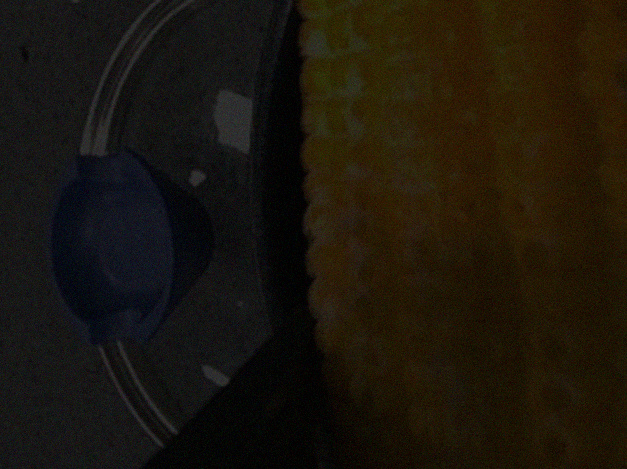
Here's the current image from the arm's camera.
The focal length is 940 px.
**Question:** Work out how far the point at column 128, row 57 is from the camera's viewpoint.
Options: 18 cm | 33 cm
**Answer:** 33 cm

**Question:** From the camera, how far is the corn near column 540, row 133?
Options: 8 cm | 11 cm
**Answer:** 8 cm

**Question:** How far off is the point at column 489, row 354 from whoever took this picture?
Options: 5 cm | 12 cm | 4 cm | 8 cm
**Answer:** 8 cm

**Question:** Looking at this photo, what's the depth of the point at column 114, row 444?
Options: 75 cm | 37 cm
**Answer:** 37 cm

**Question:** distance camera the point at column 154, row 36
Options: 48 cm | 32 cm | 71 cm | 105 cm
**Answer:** 32 cm

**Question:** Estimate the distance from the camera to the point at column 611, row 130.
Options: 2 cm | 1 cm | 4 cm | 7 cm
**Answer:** 7 cm

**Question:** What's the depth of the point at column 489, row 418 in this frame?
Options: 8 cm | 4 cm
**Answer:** 8 cm

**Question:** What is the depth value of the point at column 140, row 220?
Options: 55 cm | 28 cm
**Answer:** 28 cm

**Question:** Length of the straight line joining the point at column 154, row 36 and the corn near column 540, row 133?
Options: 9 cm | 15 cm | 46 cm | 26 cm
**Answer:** 26 cm

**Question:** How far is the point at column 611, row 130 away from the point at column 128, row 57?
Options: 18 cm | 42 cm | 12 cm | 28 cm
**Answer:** 28 cm

